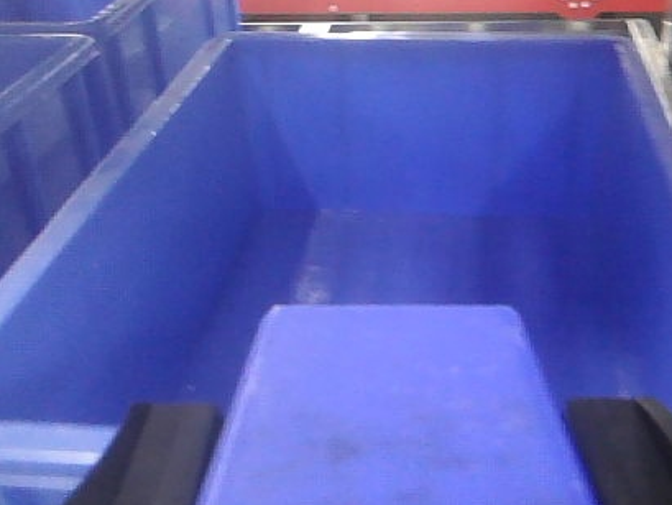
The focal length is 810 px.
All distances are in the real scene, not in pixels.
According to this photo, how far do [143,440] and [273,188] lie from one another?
648 mm

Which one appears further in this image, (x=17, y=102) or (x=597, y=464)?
(x=17, y=102)

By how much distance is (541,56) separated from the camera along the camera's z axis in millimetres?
651

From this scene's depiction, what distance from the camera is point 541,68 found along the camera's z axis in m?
0.655

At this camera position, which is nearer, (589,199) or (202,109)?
(202,109)

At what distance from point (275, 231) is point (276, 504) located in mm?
649

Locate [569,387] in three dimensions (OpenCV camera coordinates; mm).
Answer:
(157, 91, 542)

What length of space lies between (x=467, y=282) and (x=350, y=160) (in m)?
0.158

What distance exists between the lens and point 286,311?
0.391 feet

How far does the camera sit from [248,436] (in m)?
0.092

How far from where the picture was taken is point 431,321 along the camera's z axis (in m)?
0.112

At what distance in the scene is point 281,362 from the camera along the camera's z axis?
0.105 meters

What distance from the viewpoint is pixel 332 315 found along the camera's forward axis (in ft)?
0.380

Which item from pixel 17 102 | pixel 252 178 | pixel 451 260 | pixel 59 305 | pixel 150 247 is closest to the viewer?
pixel 59 305

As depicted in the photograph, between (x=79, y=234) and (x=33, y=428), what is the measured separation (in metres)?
0.137

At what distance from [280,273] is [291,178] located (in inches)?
4.16

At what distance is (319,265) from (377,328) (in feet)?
1.868

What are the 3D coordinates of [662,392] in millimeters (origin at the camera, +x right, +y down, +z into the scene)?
(183, 78, 449)

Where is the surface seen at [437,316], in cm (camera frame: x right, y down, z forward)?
(1.4, 0.9, 11.3)

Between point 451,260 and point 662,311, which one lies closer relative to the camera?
point 662,311

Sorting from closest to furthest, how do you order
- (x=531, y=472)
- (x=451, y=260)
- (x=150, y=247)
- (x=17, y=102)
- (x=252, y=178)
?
(x=531, y=472), (x=150, y=247), (x=17, y=102), (x=451, y=260), (x=252, y=178)

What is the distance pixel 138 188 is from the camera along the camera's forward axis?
0.505 meters

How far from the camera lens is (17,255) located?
62.4 centimetres
